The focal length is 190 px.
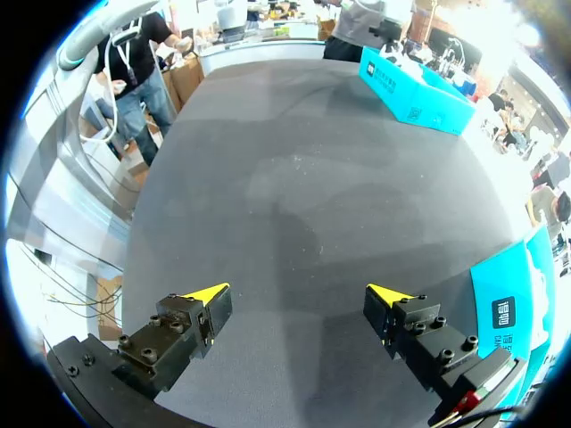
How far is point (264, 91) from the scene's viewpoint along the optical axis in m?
0.467

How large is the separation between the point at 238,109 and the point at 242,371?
0.554m

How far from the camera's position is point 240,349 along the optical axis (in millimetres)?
193

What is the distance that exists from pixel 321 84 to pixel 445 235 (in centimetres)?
56.4

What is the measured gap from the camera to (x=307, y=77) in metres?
0.529

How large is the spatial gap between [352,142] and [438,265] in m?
0.292

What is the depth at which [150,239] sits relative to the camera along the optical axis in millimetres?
254

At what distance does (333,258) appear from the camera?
0.252m

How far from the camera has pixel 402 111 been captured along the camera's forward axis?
0.393m

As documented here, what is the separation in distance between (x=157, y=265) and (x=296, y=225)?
0.783 feet

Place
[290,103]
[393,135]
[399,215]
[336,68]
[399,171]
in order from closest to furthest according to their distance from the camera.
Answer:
1. [399,215]
2. [399,171]
3. [393,135]
4. [290,103]
5. [336,68]

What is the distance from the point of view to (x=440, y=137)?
408 millimetres

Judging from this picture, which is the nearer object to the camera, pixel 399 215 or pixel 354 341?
pixel 354 341

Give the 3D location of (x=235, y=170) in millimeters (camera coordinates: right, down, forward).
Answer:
(-112, -88, 318)

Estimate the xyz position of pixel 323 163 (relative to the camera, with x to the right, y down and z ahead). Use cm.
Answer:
(4.6, -10.1, 32.9)

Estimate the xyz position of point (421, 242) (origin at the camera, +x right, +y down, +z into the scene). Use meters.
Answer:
(0.205, 0.039, 0.262)

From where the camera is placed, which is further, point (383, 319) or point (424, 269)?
point (424, 269)

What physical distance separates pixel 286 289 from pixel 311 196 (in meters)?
0.147

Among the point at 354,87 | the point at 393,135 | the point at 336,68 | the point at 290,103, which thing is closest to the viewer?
the point at 393,135

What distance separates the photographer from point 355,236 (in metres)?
0.267

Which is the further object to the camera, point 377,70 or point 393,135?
point 377,70

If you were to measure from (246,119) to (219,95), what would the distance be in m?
0.215

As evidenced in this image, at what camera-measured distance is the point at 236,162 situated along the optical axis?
1.076 ft
